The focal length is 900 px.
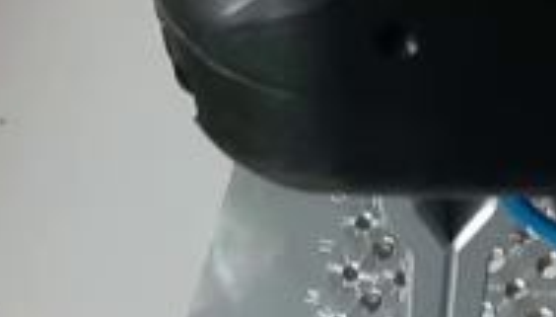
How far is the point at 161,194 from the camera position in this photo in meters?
1.31

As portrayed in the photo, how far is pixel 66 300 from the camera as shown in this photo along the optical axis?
50.69 inches

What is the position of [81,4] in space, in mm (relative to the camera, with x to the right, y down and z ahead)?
(-320, -250, 1568)

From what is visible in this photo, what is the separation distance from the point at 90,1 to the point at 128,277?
52.7 cm

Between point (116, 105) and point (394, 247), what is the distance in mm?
1150

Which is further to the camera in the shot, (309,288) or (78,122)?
(78,122)

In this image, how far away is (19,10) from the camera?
1.62 metres

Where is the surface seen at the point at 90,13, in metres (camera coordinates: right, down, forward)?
(-0.303, -0.233, 1.549)

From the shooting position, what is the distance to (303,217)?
338mm

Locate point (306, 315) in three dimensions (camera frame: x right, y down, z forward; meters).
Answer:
(0.010, 0.056, 0.318)

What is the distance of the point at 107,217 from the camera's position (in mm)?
1324

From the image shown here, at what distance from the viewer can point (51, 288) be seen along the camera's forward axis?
130.7 cm

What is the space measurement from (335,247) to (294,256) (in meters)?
0.02

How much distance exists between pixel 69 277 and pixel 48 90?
1.122 ft

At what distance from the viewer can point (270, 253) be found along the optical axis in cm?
33.7

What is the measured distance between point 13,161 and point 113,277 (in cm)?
29.8

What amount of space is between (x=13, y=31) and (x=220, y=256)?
134.6 centimetres

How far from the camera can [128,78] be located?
144.4 centimetres

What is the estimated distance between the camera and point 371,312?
1.010 feet
